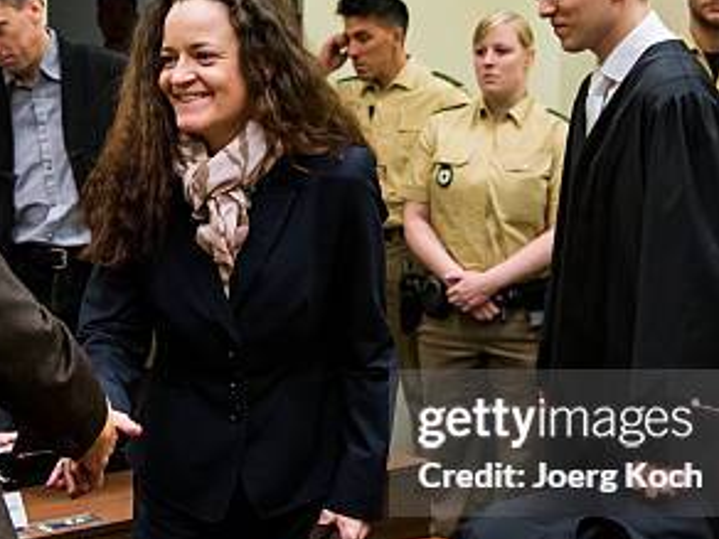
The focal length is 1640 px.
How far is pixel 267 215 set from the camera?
8.56 ft

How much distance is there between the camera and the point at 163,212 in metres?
2.65

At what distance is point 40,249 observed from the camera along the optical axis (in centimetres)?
437

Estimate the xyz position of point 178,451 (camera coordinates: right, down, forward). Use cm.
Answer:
(-29, 29, 262)

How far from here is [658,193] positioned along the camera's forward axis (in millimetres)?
2798

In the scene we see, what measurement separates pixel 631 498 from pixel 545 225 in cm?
224

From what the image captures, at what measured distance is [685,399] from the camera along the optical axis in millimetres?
2769

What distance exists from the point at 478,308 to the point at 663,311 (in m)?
2.21

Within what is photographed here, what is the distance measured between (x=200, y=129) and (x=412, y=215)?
2.66 meters

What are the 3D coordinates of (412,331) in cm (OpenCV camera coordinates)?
(17, 20, 535)

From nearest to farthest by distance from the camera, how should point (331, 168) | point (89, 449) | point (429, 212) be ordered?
point (89, 449) → point (331, 168) → point (429, 212)

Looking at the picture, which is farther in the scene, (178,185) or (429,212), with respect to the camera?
(429,212)

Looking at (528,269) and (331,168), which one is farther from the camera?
(528,269)

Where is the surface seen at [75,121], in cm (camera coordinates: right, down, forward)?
(-76, -40, 438)

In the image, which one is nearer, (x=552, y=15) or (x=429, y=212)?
(x=552, y=15)

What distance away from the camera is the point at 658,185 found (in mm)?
2802

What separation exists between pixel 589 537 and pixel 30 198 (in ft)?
7.47

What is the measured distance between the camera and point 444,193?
16.7 feet

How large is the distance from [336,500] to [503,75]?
105 inches

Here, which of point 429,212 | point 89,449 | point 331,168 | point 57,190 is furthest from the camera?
point 429,212

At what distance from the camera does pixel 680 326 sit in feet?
9.01

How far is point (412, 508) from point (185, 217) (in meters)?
1.28

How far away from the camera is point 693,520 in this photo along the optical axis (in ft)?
8.85
